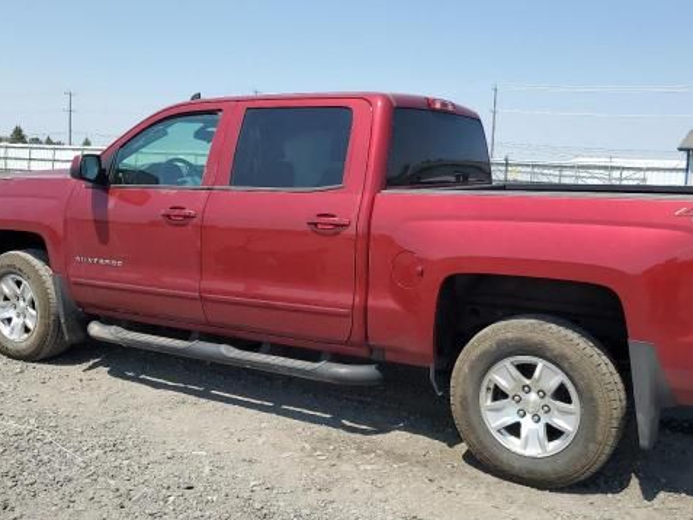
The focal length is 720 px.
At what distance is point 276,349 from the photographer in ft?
17.9

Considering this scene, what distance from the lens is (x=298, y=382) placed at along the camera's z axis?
529 centimetres

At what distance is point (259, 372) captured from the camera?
217 inches

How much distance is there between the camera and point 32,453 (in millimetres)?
4012

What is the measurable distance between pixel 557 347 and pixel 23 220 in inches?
160

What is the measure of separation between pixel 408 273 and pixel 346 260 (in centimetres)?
39

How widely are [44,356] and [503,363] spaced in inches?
143

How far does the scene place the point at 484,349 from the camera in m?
3.74

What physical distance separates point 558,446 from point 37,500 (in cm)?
251

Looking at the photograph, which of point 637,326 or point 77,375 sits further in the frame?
point 77,375

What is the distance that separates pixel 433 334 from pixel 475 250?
55 cm

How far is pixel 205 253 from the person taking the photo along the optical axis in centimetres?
465

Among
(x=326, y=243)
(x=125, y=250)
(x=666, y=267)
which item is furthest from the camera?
(x=125, y=250)

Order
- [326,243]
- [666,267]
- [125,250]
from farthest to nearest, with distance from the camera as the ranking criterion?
[125,250] → [326,243] → [666,267]

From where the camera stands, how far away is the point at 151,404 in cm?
487

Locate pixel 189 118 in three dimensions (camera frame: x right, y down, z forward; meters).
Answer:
(-1.06, -0.96, 4.95)

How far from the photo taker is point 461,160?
5.01 metres

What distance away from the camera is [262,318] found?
448cm

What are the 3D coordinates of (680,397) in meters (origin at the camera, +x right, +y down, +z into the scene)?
(1.58, 0.65, 3.35)

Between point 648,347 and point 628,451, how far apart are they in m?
1.10

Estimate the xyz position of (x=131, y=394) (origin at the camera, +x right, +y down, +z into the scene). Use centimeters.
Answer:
(-147, 92, 506)

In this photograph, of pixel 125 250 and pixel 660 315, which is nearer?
pixel 660 315

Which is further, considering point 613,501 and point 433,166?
point 433,166
